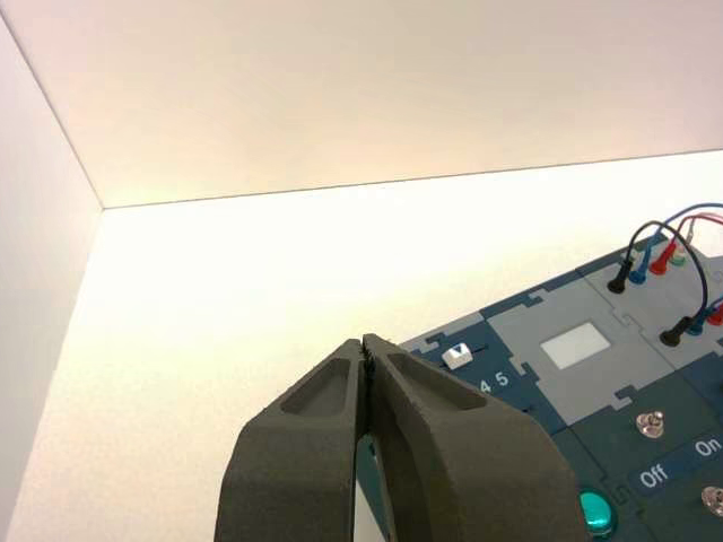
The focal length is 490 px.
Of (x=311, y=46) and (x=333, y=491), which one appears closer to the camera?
(x=333, y=491)

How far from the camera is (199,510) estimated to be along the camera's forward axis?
39.2 cm

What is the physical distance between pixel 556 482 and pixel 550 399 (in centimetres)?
31.3

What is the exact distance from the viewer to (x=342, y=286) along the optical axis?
53.3 cm

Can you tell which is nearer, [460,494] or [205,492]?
[460,494]

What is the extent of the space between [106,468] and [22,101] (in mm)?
344

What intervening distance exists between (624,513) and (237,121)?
19.40 inches

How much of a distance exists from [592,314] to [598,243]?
0.191m

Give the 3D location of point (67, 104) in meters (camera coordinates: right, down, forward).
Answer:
(-0.307, -0.175, 0.489)

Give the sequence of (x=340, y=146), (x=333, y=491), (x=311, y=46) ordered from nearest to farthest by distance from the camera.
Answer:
(x=333, y=491), (x=311, y=46), (x=340, y=146)

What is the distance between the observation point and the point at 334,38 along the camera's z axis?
0.484 m

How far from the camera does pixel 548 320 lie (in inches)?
15.86

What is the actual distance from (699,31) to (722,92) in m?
0.101

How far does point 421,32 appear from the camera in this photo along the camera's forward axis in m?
0.492

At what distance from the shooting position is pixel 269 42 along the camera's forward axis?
47.5cm

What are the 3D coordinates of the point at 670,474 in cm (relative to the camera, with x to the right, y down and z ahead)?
(19.8, 13.2, 32.6)

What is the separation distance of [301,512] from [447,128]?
22.24 inches

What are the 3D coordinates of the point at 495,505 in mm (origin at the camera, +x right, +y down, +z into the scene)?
(19, 33, 70)

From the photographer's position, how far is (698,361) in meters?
0.375

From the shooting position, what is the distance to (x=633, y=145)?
643mm

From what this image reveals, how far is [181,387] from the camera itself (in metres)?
0.460

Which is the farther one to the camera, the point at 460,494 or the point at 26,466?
the point at 26,466

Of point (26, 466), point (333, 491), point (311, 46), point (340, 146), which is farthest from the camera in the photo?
point (340, 146)
